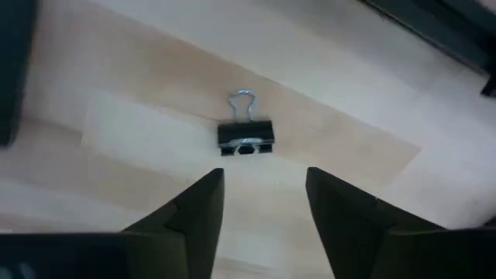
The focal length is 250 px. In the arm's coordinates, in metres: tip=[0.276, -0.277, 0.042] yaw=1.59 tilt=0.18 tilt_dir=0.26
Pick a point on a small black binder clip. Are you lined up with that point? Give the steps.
Small black binder clip: pixel (245, 138)
Going straight down, the gripper lands at: (263, 133)
Gap right in the picture ≈ -0.010 m
Gap up in the picture ≈ -0.003 m
Picture right, in the arm's axes = (cos(yaw), sin(yaw)) = (cos(1.59), sin(1.59)) = (-0.019, 1.000)
Picture up, in the arm's axes = (-sin(yaw), cos(yaw)) = (-1.000, -0.019)
Move = gap right * picture right + gap up * picture up = -0.010 * (-0.019, 1.000) + (-0.003) * (-1.000, -0.019) = (0.003, -0.010) m
Target = tip + move = (0.276, -0.277) + (0.003, -0.010) = (0.279, -0.287) m
Distance to move = sqrt(0.003^2 + (-0.010)^2) = 0.010 m
Lined up (within 0.02 m)? 0.010 < 0.02, so yes
